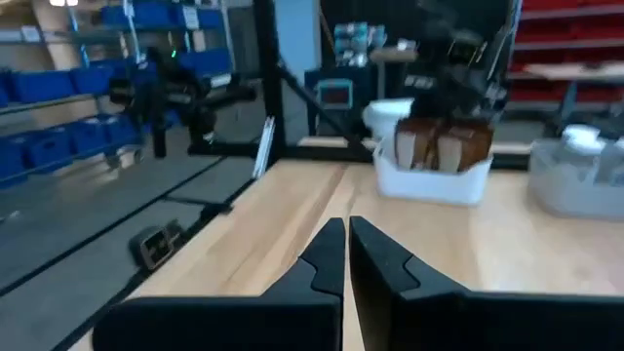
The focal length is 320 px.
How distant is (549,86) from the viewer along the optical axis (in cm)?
331.6

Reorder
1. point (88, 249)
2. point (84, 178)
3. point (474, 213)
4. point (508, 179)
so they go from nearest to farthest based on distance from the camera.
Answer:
point (474, 213)
point (508, 179)
point (88, 249)
point (84, 178)

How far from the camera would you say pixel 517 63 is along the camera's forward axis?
3535 millimetres

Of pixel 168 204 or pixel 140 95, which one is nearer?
pixel 140 95

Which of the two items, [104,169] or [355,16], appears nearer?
[104,169]

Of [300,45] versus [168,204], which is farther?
[300,45]

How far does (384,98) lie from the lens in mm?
2909

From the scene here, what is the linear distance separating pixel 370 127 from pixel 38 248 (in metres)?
2.50

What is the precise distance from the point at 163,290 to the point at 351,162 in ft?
1.62

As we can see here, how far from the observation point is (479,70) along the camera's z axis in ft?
1.65

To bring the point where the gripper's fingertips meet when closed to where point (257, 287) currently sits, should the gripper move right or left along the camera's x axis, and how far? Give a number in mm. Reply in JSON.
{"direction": "left", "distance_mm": 79}

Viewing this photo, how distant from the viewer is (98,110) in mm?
3198

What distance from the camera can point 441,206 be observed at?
54.4cm

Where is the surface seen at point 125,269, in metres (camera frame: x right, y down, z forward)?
(-1.072, 0.531, 1.788)

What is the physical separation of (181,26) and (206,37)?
35.8 centimetres

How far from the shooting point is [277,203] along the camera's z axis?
59.6cm

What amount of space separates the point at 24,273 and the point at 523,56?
4.74m

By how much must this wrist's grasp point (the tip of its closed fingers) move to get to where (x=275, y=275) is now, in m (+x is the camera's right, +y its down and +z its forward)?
(-0.059, 0.111, 0.303)

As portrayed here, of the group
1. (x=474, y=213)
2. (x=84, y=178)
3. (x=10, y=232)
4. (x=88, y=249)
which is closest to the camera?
(x=474, y=213)

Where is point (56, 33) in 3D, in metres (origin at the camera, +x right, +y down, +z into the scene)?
(-2.291, -1.279, 2.783)

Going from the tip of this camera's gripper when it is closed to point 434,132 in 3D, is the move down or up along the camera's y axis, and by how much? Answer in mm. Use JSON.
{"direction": "up", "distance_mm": 96}

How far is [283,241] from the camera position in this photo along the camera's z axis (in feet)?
1.58

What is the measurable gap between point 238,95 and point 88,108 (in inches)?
117.94

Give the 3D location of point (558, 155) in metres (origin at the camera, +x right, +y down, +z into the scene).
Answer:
(0.420, -0.037, 0.533)

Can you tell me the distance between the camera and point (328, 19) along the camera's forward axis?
14.701 feet

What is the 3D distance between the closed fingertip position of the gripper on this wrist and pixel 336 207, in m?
0.46

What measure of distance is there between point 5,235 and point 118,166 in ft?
4.19
